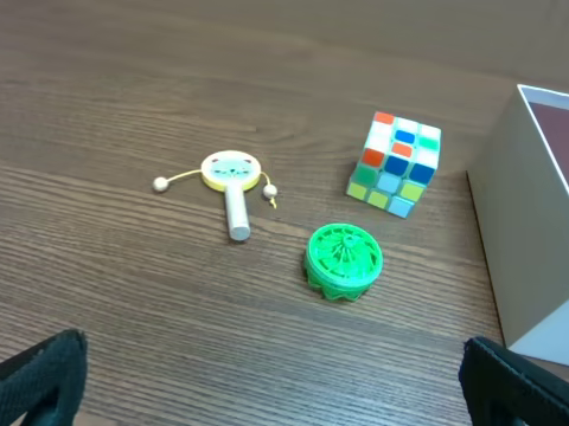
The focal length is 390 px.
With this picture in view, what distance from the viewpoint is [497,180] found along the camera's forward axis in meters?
0.309

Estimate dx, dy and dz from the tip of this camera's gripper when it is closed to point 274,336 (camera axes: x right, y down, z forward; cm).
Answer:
(-0.3, 4.3, 14.3)

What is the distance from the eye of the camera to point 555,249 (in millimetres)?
221

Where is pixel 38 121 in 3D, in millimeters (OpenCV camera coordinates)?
(-235, -88, 360)

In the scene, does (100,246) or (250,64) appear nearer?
(100,246)

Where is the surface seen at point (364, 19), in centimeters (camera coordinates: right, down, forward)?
(11.7, -28.4, 56.4)

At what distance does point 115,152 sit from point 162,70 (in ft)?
0.527

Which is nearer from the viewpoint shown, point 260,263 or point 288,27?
point 260,263

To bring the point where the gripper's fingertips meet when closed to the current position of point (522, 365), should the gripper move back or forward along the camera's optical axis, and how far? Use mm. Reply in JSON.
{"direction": "back", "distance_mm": 18}

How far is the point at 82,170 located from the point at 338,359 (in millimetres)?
253

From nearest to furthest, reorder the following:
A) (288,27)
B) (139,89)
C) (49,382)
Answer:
1. (49,382)
2. (139,89)
3. (288,27)

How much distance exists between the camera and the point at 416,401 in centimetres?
22.0

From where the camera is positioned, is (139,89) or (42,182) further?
(139,89)

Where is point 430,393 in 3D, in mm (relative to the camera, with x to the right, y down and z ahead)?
(85, 106, 225)

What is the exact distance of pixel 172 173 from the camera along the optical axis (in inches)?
12.98

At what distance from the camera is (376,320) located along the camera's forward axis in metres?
0.254

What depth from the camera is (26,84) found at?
401mm

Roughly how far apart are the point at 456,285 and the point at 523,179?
3.47 inches

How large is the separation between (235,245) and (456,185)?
21.9 cm

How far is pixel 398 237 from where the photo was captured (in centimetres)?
30.8

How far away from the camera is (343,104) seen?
1.450 feet

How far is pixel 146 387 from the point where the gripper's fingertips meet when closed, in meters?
0.148

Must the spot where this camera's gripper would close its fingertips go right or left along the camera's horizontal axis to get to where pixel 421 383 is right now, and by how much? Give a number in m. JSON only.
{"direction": "right", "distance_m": 0.084}

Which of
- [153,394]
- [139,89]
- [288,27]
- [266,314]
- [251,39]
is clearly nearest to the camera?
[153,394]

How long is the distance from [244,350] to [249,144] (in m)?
0.205

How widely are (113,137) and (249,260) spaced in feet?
0.615

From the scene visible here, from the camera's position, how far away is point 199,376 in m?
0.215
